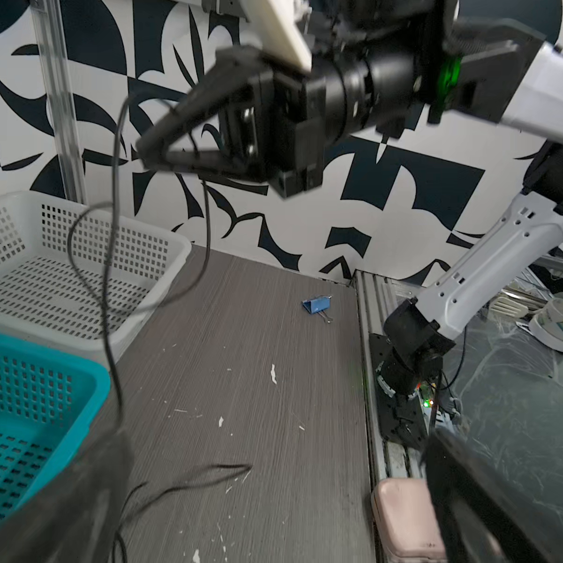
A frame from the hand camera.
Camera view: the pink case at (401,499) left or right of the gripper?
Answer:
right
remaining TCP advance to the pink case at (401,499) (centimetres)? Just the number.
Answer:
15.8
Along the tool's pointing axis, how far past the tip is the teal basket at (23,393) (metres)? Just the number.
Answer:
0.200
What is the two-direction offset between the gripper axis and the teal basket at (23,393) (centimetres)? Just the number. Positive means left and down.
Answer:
(28.5, 19.3)
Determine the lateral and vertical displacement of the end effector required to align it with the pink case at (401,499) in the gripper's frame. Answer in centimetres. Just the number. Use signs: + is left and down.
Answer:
(-15.6, 31.0)
